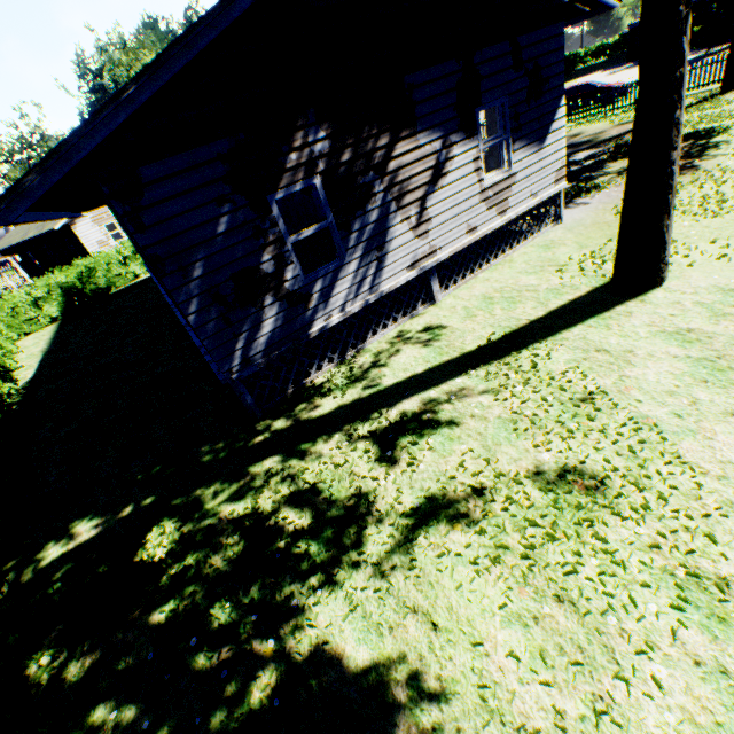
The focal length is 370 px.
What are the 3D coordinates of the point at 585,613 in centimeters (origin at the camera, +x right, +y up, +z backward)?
(195, -219, -327)

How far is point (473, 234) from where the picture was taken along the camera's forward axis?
8867mm

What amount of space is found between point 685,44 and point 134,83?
23.6ft

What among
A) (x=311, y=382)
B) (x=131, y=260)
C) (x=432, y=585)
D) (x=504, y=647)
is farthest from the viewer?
(x=131, y=260)

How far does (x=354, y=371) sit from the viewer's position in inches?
301

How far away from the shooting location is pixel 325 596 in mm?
4094

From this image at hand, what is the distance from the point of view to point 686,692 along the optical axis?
9.01 feet

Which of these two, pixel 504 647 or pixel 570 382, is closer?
pixel 504 647

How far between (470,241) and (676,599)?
749 cm

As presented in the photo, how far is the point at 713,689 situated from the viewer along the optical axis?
2715mm

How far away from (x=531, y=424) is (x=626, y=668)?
2744mm

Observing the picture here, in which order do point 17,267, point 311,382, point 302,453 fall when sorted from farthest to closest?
point 17,267
point 311,382
point 302,453

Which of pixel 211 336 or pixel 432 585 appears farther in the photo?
pixel 211 336

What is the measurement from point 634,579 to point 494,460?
1825 mm

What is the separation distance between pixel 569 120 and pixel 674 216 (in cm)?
1832

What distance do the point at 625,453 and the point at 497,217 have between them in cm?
671

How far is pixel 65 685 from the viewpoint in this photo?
4.20m

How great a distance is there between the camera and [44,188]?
14.0ft

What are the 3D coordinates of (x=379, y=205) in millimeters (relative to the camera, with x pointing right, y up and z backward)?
(238, 3185, -7254)

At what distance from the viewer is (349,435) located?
20.0 feet

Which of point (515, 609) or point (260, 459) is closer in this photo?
point (515, 609)

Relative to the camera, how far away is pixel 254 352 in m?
6.84

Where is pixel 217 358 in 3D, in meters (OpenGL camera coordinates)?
(-2.65, 0.15, -6.50)
